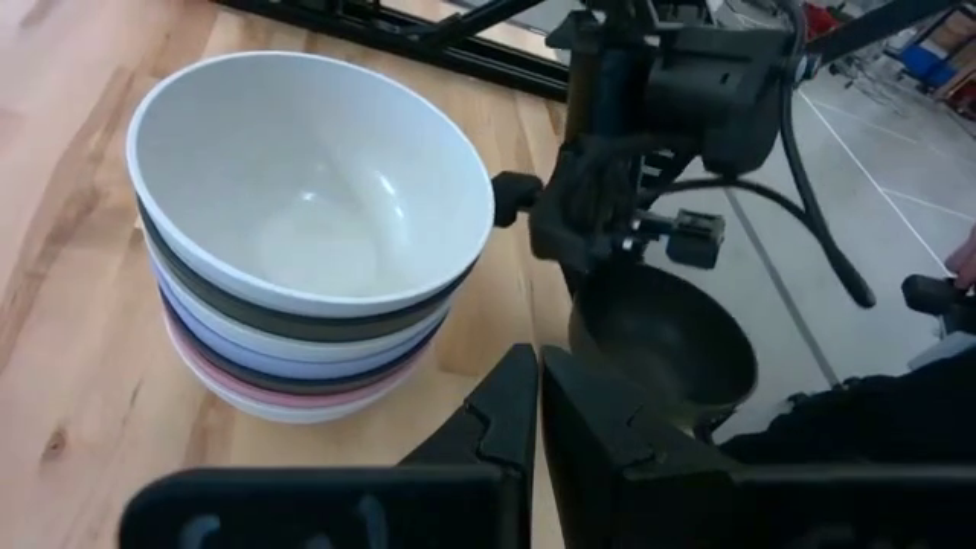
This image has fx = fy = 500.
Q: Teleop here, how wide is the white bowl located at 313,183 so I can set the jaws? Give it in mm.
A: Best guess: 147mm.
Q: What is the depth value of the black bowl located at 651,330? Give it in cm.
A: Depth: 36.3cm.
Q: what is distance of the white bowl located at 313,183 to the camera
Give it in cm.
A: 28.7cm or so.
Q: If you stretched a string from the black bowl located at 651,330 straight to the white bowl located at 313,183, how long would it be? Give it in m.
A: Approximately 0.252m.
